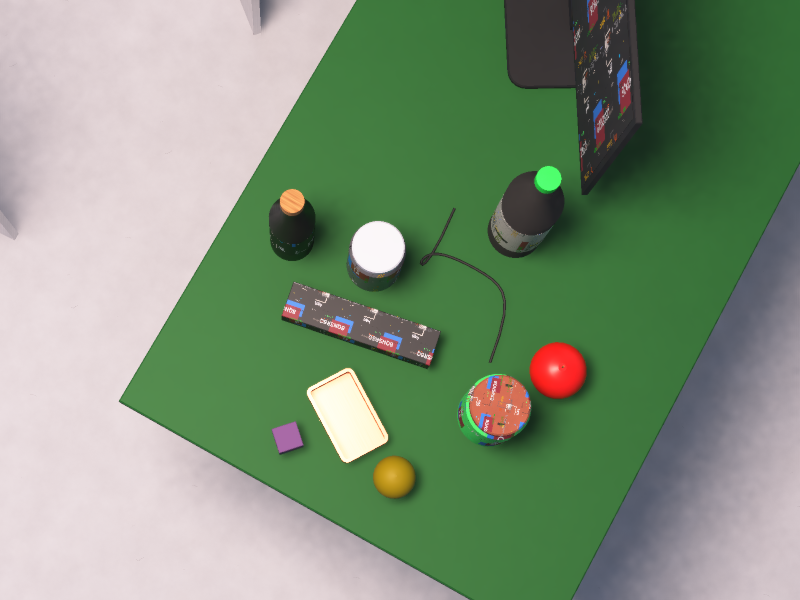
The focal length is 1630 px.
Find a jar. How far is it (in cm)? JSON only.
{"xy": [376, 256], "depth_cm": 209.2}
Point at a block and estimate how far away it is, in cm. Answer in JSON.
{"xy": [287, 438], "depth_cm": 214.1}
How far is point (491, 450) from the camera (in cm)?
219.0
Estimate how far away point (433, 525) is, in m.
2.168
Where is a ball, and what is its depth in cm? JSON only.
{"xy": [394, 477], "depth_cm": 211.9}
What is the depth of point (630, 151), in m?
2.274
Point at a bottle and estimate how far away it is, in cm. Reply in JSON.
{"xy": [526, 212], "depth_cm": 203.0}
